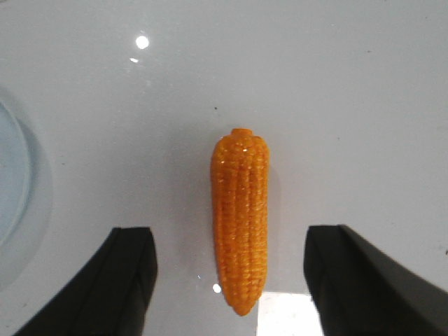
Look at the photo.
[request] Provide the 3D position vector of the corn in the camera's frame, axes x forward, y left, z up, in cm.
[reply] (25.6, -1.4, 0.1)
